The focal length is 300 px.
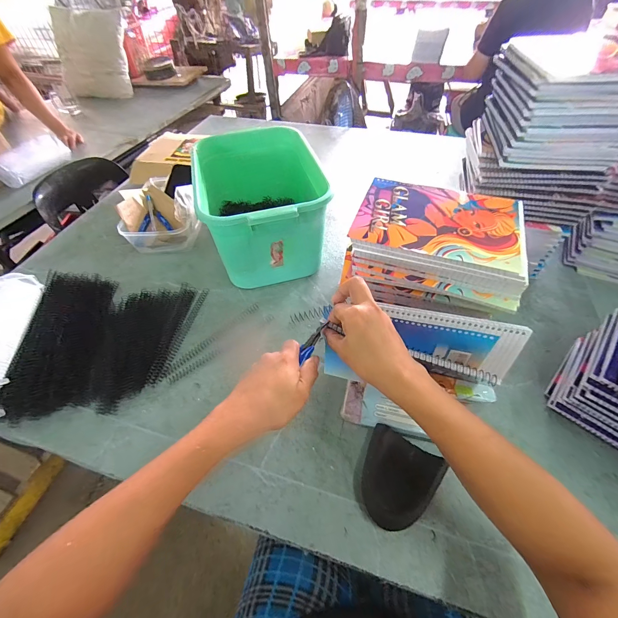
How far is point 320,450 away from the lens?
0.433m

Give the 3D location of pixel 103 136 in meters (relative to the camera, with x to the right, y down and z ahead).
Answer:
(-1.060, -0.887, 1.531)

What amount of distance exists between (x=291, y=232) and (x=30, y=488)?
143.3cm

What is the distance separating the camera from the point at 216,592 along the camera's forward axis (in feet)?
3.382

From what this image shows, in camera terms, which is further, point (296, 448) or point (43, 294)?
point (43, 294)

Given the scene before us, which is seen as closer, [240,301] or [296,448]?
[296,448]

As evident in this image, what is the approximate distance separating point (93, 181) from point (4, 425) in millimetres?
1107

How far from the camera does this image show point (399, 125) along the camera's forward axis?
2254mm

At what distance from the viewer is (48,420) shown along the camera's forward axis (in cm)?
48.2

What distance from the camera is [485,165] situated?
0.504 meters

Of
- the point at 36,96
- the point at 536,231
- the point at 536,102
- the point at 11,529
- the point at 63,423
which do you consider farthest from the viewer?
the point at 36,96

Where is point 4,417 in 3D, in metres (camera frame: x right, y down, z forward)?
(-0.486, 0.173, 0.473)

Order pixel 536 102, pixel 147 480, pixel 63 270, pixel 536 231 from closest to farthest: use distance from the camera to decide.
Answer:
pixel 147 480
pixel 536 102
pixel 536 231
pixel 63 270

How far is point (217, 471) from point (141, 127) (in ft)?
6.277

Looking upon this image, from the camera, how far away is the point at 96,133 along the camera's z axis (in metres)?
1.542

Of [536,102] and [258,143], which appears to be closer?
[536,102]

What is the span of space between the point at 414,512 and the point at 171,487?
0.944ft

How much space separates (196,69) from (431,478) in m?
2.893

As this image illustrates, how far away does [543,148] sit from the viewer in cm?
43.8

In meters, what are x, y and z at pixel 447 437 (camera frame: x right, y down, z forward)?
(0.123, 0.114, 0.264)

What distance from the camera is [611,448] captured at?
41.6cm

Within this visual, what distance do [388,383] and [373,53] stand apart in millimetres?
2176

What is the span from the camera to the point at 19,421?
47.8 cm
